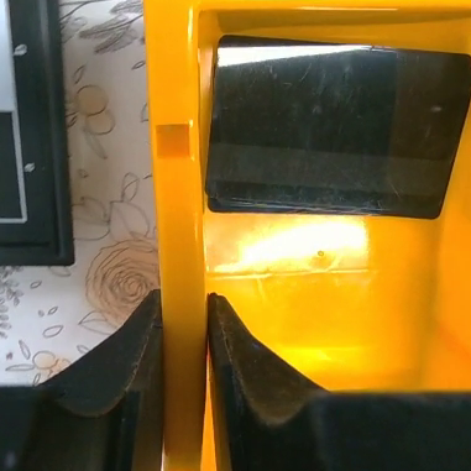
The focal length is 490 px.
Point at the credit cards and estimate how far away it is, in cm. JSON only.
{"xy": [338, 130], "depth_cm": 16.0}
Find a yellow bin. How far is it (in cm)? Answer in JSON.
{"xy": [178, 93], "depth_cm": 9.7}
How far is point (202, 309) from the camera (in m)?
0.12
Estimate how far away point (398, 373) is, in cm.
20.5
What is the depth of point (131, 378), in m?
0.08
